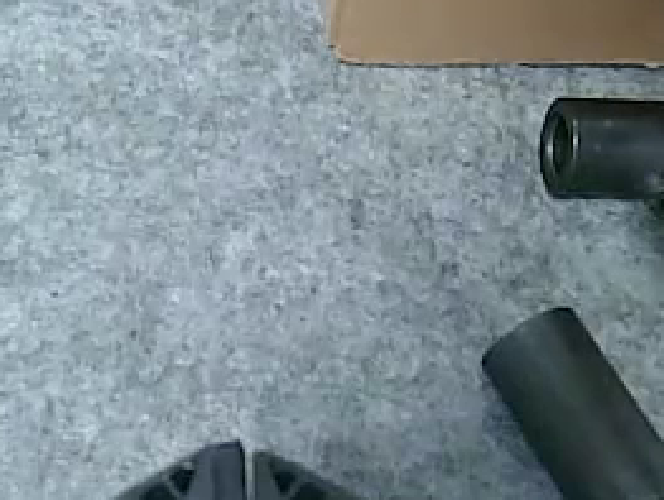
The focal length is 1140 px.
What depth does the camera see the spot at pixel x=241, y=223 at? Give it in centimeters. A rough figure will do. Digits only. 20
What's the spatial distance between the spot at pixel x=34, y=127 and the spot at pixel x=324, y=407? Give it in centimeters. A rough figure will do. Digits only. 7
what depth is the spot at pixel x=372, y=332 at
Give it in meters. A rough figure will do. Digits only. 0.20
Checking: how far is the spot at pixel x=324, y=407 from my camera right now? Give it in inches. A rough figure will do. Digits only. 7
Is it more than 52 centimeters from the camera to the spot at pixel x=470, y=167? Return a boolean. False
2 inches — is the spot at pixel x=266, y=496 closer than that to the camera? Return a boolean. False
